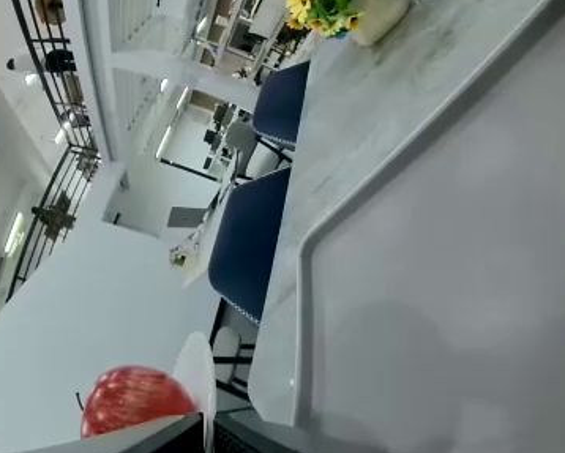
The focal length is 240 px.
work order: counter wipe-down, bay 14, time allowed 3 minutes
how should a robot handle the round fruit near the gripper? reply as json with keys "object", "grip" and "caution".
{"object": "red apple", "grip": "gentle but steady, around the middle", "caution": "don't squeeze hard or drop it, it could bruise"}
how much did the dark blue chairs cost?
i can't tell what the chairs cost from a photo.
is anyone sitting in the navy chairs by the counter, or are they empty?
the navy chairs look empty.
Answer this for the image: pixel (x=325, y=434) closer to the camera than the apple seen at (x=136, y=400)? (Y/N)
N
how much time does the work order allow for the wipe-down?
3 minutes
